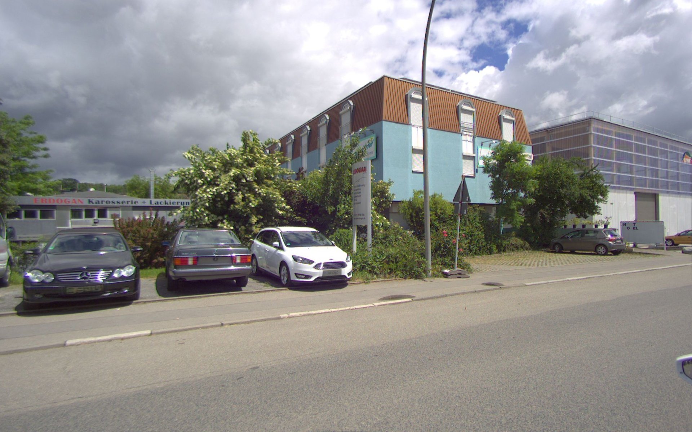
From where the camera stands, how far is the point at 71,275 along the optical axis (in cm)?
610

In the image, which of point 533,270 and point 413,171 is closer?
point 533,270

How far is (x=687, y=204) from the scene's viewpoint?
48.3 meters

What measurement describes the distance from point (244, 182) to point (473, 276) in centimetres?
900

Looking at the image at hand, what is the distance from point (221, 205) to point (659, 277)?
48.2ft

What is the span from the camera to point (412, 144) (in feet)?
76.3

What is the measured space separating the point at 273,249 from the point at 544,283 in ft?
24.4

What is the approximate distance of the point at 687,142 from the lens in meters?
48.3

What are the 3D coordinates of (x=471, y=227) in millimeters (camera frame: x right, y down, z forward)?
(7455, 530, 21520)

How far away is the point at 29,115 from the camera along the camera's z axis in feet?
106

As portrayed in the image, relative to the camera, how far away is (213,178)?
42.3ft

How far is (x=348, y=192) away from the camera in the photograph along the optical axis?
14824mm

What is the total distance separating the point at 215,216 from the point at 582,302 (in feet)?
38.7

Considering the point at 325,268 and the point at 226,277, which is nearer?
the point at 325,268

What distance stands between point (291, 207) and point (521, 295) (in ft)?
32.4

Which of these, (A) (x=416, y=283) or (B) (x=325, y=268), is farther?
(A) (x=416, y=283)

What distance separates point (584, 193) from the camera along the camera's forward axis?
75.2ft

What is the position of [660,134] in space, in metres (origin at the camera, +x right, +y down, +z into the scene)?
(38.23, -9.94, 43.52)

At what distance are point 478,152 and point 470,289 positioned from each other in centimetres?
2029

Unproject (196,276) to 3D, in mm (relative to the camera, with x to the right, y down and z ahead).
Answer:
(-3169, 1163, 7414)

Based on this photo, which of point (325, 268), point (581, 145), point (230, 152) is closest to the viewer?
point (325, 268)

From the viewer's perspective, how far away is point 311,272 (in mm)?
8318

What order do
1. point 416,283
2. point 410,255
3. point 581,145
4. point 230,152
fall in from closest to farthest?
point 416,283
point 410,255
point 230,152
point 581,145
